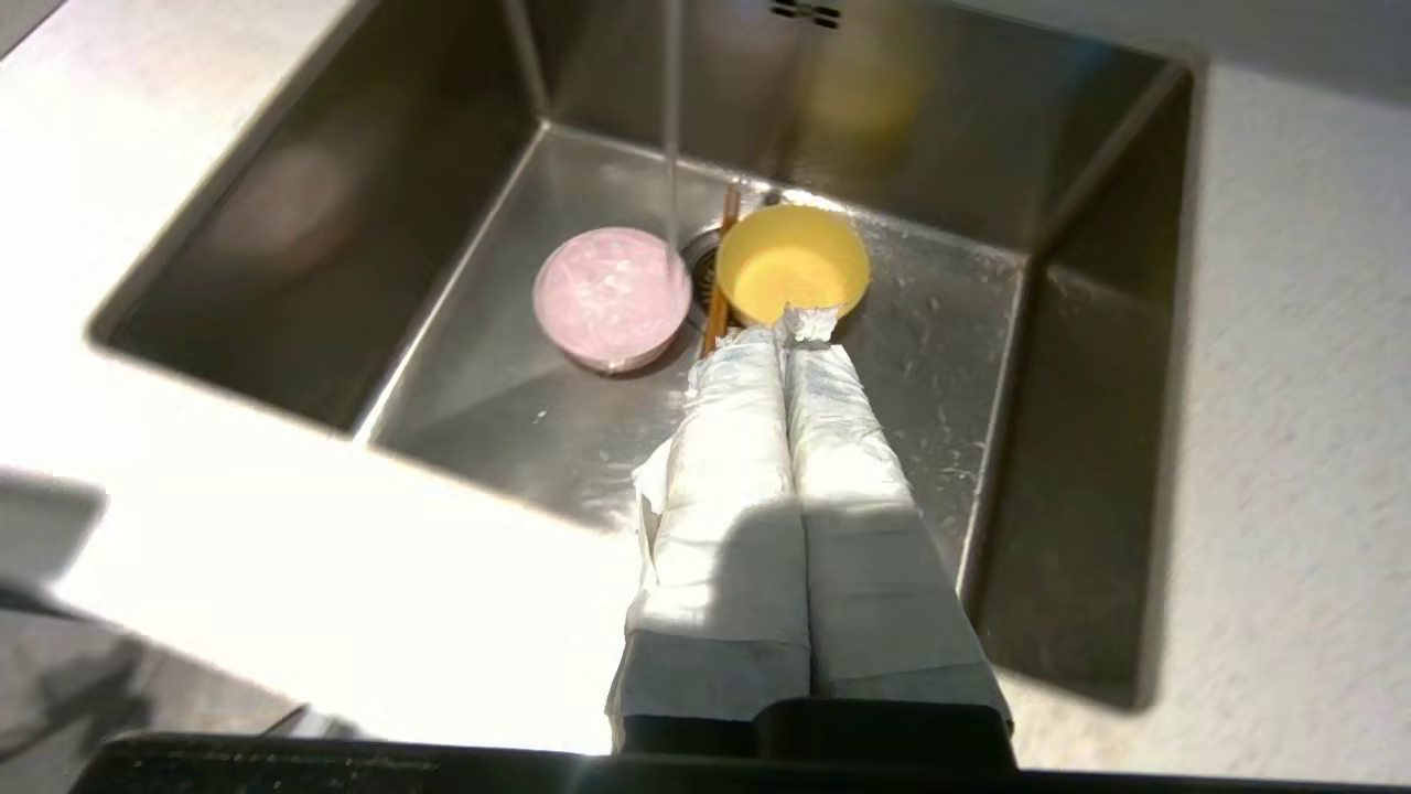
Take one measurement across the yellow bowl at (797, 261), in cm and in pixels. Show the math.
Real span ≈ 12.6 cm
Opposite edges: (717, 270), (867, 254)
Apparent span = √((867 - 717)² + (270 - 254)²) = 151 px
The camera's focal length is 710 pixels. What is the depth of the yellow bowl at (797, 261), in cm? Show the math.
Depth = focal length × real span / apparent span = 710 × 12.6 / 151 = 59.2 cm
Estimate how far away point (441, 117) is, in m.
0.557
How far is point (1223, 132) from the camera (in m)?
0.419
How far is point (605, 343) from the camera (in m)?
0.569
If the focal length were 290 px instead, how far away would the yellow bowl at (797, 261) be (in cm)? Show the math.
Depth = focal length × real span / apparent span = 290 × 12.6 / 151 = 24.2 cm
